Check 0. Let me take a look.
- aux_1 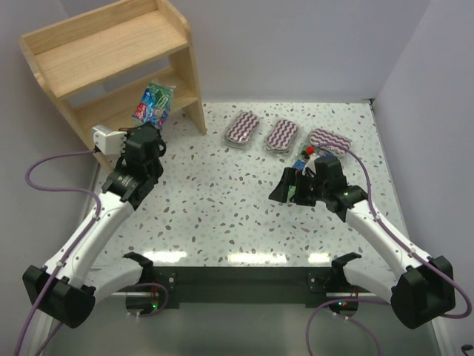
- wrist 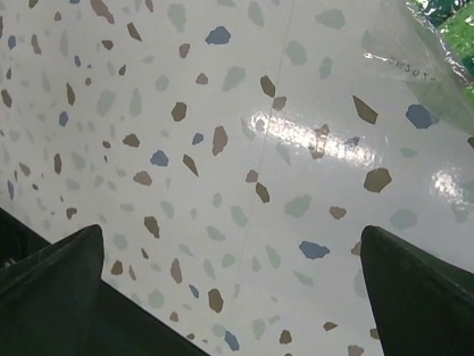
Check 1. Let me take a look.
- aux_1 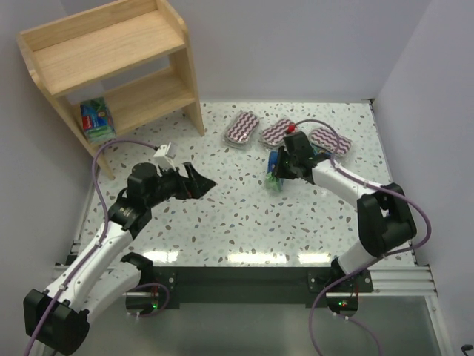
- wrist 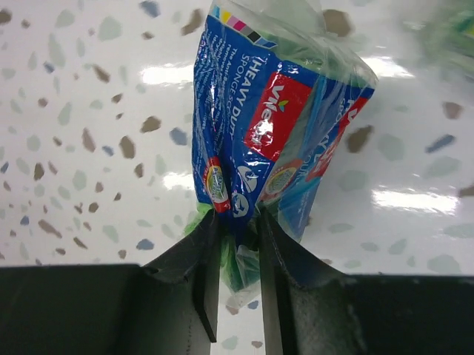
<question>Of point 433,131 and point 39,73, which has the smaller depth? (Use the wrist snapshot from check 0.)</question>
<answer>point 433,131</answer>
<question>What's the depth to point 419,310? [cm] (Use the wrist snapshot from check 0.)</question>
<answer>10.2 centimeters</answer>
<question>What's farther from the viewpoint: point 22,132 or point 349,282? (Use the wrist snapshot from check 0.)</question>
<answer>point 22,132</answer>
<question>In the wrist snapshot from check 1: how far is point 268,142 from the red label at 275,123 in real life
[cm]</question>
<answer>0.8 centimeters</answer>
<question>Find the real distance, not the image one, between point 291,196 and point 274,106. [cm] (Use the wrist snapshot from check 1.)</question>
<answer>5.0 centimeters</answer>
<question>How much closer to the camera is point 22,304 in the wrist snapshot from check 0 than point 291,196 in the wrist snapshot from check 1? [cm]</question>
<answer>4.5 centimeters</answer>
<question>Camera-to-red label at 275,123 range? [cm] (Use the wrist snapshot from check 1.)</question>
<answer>10.3 centimeters</answer>
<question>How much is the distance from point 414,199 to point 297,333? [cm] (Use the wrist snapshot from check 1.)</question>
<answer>15.9 centimeters</answer>
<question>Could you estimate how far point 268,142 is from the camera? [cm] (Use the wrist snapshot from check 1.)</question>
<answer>10.6 centimeters</answer>
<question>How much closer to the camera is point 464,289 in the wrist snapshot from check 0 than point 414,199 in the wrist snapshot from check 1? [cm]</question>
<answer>9.5 centimeters</answer>
